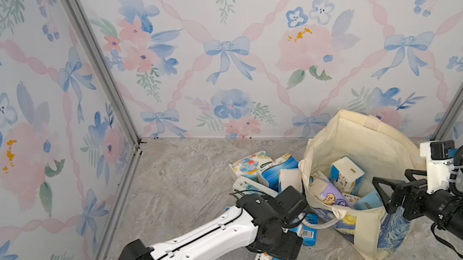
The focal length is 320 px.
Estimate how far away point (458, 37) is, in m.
0.95
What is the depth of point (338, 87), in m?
1.10
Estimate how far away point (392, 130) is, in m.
0.86
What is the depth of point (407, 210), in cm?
56.9
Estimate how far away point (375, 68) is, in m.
1.04
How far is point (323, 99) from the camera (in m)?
1.14
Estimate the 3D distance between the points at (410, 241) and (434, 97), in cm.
52.6
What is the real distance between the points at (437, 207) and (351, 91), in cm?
67.1
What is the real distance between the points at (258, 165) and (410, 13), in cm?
64.4
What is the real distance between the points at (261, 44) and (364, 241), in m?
0.66
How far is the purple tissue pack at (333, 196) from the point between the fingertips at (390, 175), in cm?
19.6
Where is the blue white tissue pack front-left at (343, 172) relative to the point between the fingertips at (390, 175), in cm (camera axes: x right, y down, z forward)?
-2.0, -0.5, 32.4
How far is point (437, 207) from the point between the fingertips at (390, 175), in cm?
13.2
